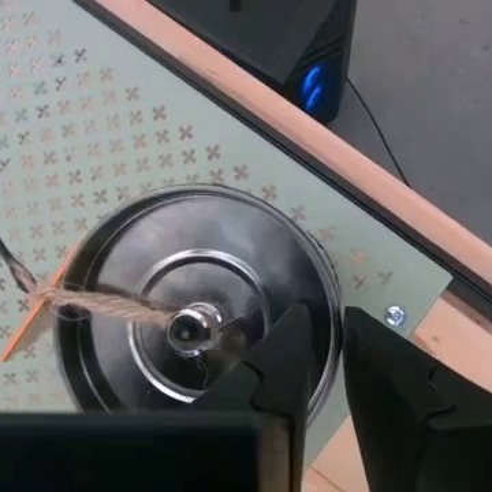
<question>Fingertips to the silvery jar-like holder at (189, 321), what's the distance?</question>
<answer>0.034 m</answer>
